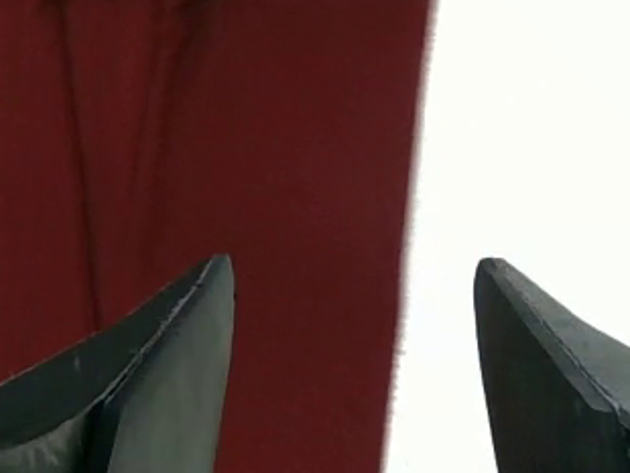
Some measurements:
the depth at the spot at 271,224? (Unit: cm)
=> 37.6 cm
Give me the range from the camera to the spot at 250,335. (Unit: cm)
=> 38.1 cm
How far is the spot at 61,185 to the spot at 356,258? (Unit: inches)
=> 5.8 in
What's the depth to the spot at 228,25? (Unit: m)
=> 0.373 m
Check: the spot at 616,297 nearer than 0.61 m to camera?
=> yes
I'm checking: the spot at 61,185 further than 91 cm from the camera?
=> no
